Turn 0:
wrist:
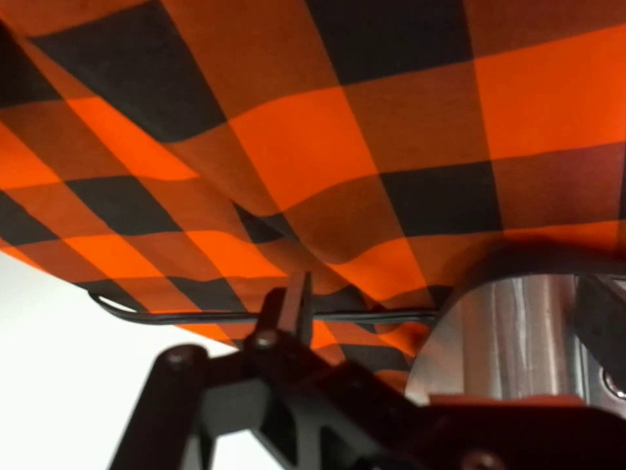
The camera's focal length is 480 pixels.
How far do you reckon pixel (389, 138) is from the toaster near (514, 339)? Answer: approx 3.4 inches
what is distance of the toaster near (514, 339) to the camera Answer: Estimated at 6.7 inches.
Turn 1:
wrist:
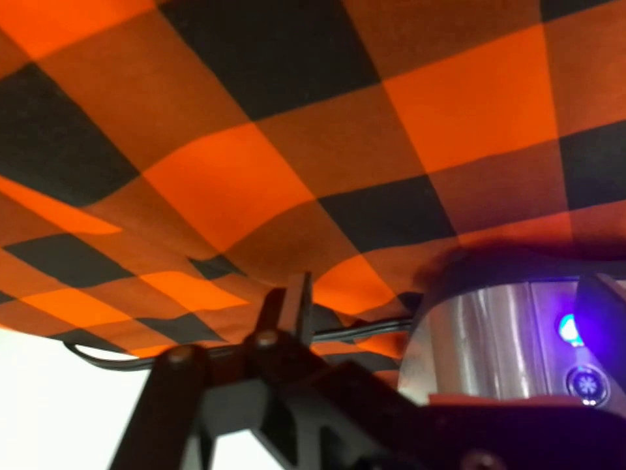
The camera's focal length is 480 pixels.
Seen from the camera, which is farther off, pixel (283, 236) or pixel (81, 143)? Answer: Farther: pixel (283, 236)
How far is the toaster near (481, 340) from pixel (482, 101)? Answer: I'd say 3.5 inches.
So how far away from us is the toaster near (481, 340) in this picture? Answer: Roughly 6.7 inches from the viewpoint.
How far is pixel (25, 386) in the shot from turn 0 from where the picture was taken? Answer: That's 26.2 inches.
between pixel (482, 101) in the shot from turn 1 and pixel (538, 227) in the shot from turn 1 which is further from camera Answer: Pixel (538, 227) in the shot from turn 1, it's more distant.
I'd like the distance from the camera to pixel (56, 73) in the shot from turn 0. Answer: It's about 6.9 inches away.
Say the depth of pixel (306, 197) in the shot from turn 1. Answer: Looks like 6.5 inches.
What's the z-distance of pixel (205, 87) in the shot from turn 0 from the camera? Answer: Pixel (205, 87) in the shot from turn 0 sits about 6.0 inches away.
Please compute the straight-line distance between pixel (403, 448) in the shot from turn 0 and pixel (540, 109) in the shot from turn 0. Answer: It comes to 4.1 inches.
